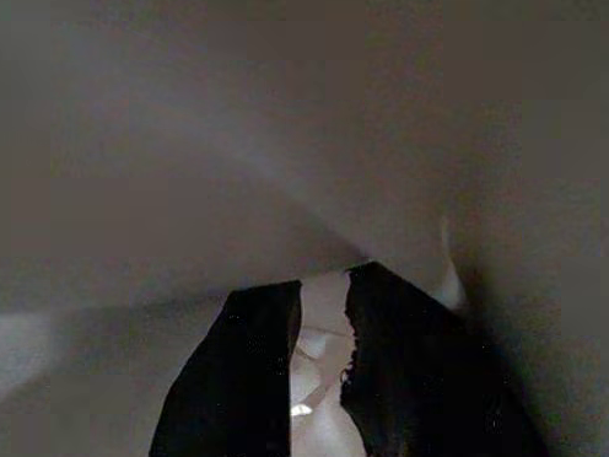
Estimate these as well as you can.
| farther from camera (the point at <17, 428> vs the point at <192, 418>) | the point at <17, 428> |
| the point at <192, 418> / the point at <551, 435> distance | 1.7 inches |
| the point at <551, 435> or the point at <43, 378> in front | the point at <551, 435> |
